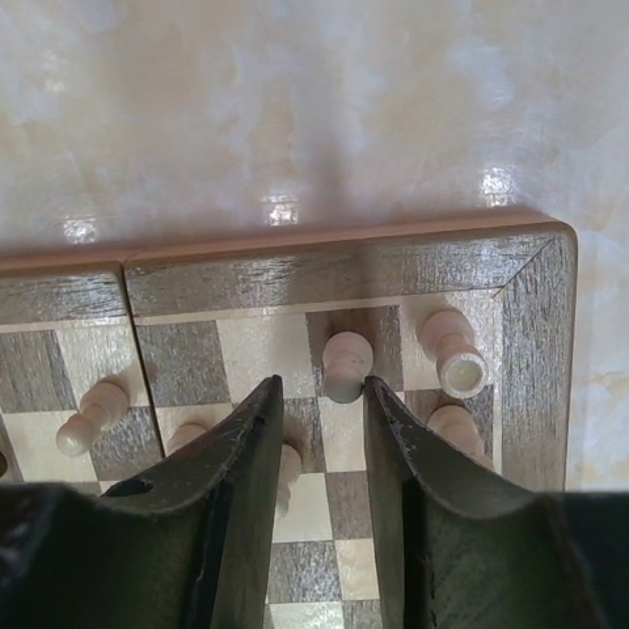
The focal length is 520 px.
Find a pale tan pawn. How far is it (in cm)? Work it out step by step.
Pixel: (105, 405)
Opposite edges: (59, 450), (121, 388)
Size in the image = √((121 - 59)² + (450 - 388)²) = 88 px
True size ≈ 2.9 cm
Distance from the camera = focal length · true size / size in the image = 520 · 2.9 / 88 = 17.1 cm
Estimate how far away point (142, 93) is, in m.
0.173
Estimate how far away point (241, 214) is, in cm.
18.3
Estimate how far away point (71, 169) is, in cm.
18.2
